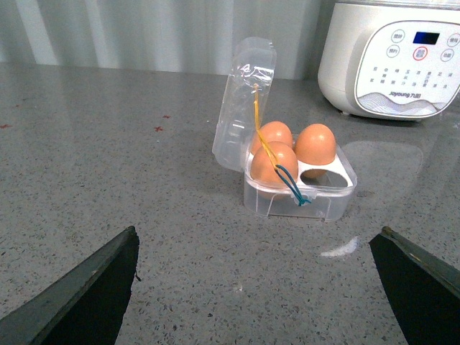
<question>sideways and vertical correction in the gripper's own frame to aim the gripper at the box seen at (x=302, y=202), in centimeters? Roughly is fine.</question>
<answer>5 cm right, then 6 cm down</answer>
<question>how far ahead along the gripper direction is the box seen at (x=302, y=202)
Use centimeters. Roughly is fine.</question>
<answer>Roughly 11 cm</answer>
